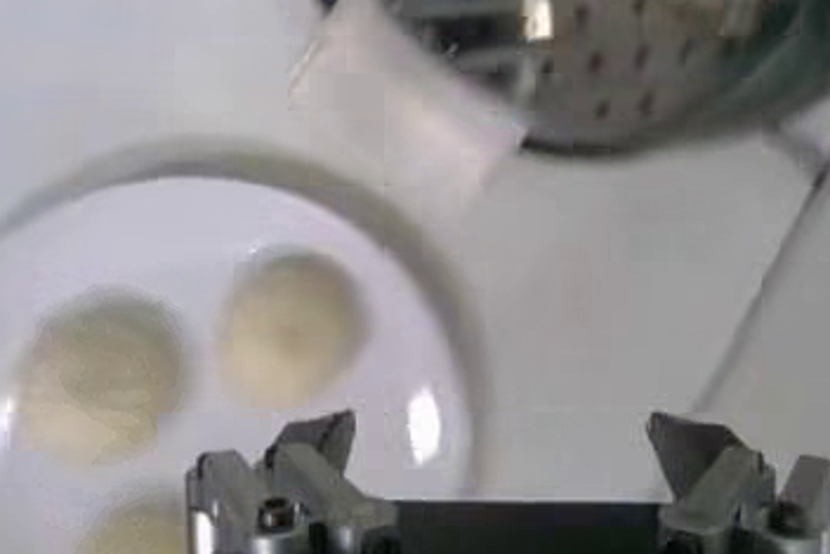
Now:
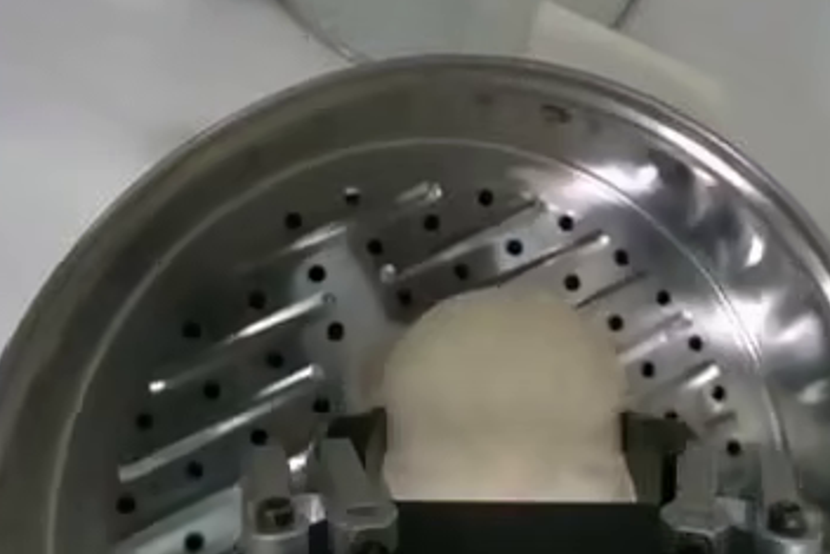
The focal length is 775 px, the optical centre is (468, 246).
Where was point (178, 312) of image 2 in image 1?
out of view
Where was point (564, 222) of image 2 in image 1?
out of view
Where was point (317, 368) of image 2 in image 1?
out of view
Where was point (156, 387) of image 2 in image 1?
out of view
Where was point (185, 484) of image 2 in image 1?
out of view
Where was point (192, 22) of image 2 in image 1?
out of view
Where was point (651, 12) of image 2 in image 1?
out of view
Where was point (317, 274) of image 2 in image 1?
out of view
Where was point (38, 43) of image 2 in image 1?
out of view
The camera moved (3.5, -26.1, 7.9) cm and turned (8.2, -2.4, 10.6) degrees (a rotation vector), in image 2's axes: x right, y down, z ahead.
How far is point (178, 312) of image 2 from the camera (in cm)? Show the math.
In image 1: out of view, so can't triangulate
Estimated depth ≈ 27.9 cm
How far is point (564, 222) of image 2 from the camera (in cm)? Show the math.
In image 1: out of view, so can't triangulate
Estimated depth ≈ 31.9 cm
